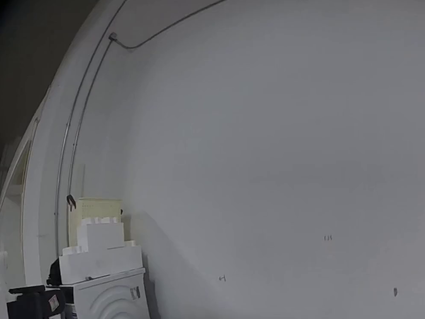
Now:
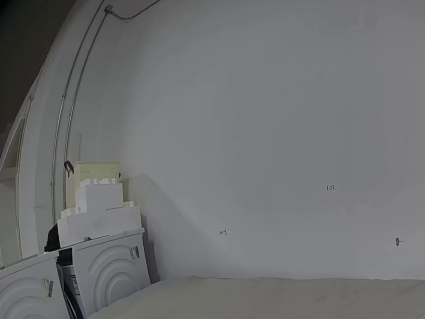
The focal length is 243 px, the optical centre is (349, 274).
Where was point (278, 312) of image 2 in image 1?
out of view
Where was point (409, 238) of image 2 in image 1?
[407, 288]
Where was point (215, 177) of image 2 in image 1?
[214, 223]
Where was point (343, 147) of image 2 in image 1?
[340, 196]
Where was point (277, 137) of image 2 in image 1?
[275, 185]
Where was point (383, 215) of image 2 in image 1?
[380, 265]
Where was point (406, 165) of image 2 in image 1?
[403, 214]
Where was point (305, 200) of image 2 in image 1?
[303, 250]
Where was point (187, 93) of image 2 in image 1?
[187, 133]
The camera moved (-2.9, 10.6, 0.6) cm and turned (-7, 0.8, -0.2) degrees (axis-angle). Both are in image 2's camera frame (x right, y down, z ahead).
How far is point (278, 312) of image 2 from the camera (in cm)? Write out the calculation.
Same point in image 1: out of view, so can't triangulate
Depth ≈ 83.2 cm
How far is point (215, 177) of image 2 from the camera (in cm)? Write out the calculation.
Same point in image 1: (214, 223)
Lens distortion: too large to triangulate
Depth ≈ 120.4 cm
